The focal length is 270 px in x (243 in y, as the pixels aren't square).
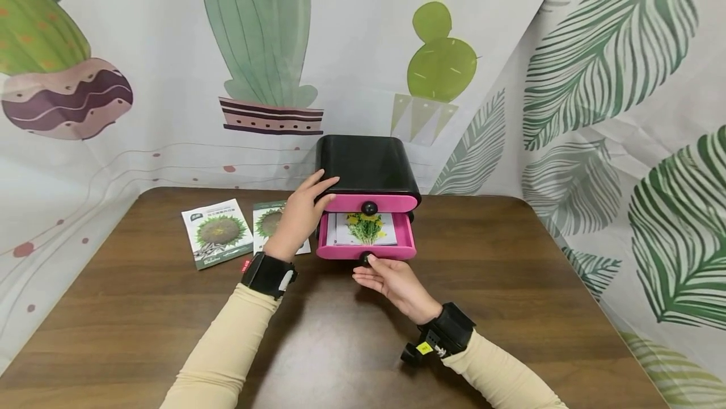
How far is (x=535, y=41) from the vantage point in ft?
1.477

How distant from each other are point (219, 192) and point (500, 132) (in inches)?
27.18

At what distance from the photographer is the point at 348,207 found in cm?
49.0

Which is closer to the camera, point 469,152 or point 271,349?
point 271,349

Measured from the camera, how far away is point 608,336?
50.8cm

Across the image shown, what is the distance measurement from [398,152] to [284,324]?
41.2 cm

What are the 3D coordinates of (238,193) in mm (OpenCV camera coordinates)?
(-324, -31, 676)

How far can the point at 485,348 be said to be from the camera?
0.375 metres

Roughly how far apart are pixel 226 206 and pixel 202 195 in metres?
0.099

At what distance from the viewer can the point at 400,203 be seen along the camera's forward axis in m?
0.492

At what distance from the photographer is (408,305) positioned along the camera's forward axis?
1.331 ft

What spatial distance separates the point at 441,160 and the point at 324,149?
0.910 ft

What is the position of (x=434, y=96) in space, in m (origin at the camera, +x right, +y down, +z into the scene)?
(0.126, -0.231, 0.522)

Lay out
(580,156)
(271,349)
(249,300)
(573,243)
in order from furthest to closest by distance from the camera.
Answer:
(573,243), (580,156), (271,349), (249,300)

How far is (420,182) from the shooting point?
715mm

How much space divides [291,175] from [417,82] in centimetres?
36.2

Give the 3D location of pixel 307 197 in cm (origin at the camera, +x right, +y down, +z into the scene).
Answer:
(-9.5, -1.3, 42.4)

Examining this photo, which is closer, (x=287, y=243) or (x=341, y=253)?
(x=287, y=243)

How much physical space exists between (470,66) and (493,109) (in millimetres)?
129

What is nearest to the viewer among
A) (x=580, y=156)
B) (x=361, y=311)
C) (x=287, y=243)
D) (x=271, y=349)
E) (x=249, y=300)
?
(x=249, y=300)

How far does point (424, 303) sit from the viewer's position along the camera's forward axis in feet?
1.304

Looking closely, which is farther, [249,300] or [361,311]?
[361,311]

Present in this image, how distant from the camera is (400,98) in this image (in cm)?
52.3
